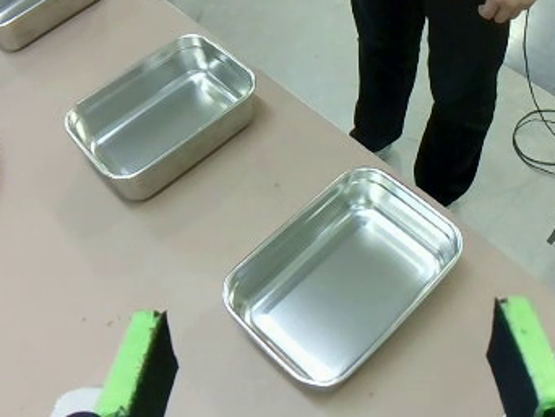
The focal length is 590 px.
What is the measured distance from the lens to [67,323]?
1.685 feet

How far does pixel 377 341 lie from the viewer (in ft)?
1.467

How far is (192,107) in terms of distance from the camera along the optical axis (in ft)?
2.095

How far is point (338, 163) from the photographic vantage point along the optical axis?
58.7 centimetres

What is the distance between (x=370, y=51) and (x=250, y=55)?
76.8 centimetres

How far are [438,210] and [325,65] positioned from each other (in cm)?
148.6

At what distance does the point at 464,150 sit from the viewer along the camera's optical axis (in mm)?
1304

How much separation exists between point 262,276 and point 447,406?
19.2 cm

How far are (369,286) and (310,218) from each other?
0.081m

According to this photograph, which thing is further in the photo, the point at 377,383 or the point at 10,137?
the point at 10,137

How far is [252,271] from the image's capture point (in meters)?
0.488

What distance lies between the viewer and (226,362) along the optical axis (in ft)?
1.597

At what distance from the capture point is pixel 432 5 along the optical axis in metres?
0.968

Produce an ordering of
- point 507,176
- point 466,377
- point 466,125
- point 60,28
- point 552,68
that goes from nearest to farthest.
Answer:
point 466,377 < point 60,28 < point 466,125 < point 507,176 < point 552,68

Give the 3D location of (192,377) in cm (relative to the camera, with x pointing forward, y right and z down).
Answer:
(48.0, -7.3, 14.4)

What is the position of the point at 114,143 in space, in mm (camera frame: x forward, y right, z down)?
(621, -179, -69)

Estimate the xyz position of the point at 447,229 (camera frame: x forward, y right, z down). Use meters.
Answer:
(0.484, 0.144, 0.019)

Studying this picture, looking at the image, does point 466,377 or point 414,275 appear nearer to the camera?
point 466,377

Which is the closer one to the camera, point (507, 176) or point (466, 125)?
point (466, 125)

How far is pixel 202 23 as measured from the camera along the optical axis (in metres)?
2.084

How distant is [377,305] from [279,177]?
0.164 meters

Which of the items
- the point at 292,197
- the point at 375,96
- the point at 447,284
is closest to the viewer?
the point at 447,284

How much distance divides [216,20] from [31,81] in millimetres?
1501
